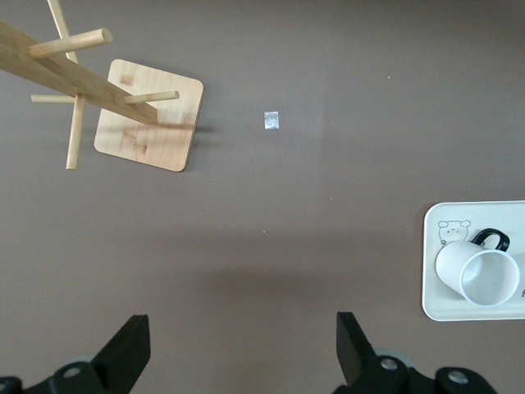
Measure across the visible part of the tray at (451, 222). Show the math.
Actual size ~ 21.7 cm
Edges: (473, 202), (473, 319)
Size in pixels = 319 - 202 = 117 px
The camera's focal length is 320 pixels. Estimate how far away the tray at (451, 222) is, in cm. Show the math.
Depth = focal length * actual size / size in pixels = 320 * 21.7 / 117 = 59.4 cm
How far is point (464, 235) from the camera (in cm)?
57.1
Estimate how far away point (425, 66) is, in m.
0.544
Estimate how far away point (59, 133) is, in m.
0.549
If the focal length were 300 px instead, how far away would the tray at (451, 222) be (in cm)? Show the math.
Depth = focal length * actual size / size in pixels = 300 * 21.7 / 117 = 55.6 cm
